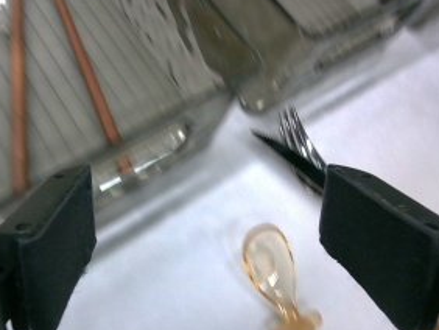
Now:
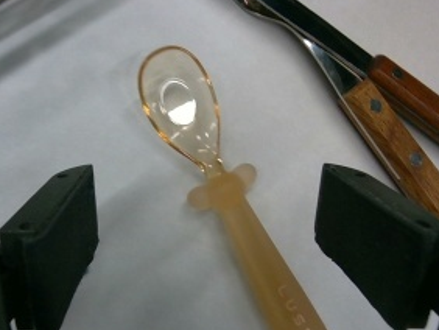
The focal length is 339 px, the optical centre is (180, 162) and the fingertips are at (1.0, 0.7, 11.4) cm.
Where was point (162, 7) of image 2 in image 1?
[255, 187]
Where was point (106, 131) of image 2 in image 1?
[213, 275]
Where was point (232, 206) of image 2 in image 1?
out of view
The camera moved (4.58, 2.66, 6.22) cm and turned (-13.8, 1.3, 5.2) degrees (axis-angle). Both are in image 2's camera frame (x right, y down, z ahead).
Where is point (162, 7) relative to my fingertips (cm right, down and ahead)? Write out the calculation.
In image 1: (255, 187)
Lens distortion: small
Corrected for the turn = (255, 187) rotated by (13.8, -1.3, -5.2) degrees = (246, 98)
Shift in y = 98 - 7 = 91 px
Pixels from centre = 98 - 162 = -64 px
Depth = (focal length * move down - pixels from centre * move ahead) / shift = (339 * 2.66 - (-64) * 6.22) / 91 = (901.74 - (-398.08)) / 91 = 1299.82 / 91 = 14.3 cm
Right of the camera = (x - centre x) * depth / focal length = (162 - 180) * 14.3 / 339 = -0.8 cm
Down from the camera = (y - centre y) * depth / focal length = (7 - 162) * 14.3 / 339 = -6.5 cm
Offset = (right, down, depth) - fingertips = (-0.8, -6.5, 14.3) - (1.0, 0.7, 11.4) = (-1.8, -7.2, 2.9) cm
Would closing now pinch that exact spot? no
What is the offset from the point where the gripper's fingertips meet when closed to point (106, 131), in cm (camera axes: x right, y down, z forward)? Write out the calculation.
In image 1: (213, 275)
Lens distortion: small
Corrected for the turn = (213, 275) rotated by (13.8, -1.3, -5.2) degrees = (210, 187)
Shift in x = 210 - 106 = 104 px
Pixels from centre = 210 - 180 = 30 px
Depth = (focal length * move right - pixels from centre * move ahead) / shift = (339 * 4.58 - 30 * 6.22) / 104 = (1552.62 - 186.6) / 104 = 1366.02 / 104 = 13.1 cm
Right of the camera = (x - centre x) * depth / focal length = (106 - 180) * 13.1 / 339 = -2.9 cm
Down from the camera = (y - centre y) * depth / focal length = (131 - 162) * 13.1 / 339 = -1.2 cm
Offset = (right, down, depth) - fingertips = (-2.9, -1.2, 13.1) - (1.0, 0.7, 11.4) = (-3.9, -1.9, 1.7) cm
Would closing now pinch that exact spot? no
